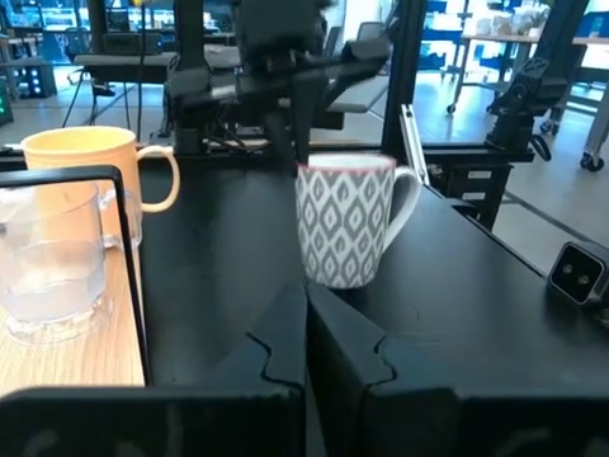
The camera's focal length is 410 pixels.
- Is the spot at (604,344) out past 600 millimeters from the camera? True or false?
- False.
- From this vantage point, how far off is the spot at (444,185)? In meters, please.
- It's 0.833 meters away.
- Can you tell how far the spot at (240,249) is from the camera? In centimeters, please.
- Roughly 45.2 centimeters from the viewpoint.
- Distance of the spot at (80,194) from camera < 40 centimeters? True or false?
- True.
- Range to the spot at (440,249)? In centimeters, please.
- Roughly 47.7 centimeters from the viewpoint.
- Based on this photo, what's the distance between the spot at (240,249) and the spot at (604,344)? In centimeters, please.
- Straight line: 33.4 centimeters.
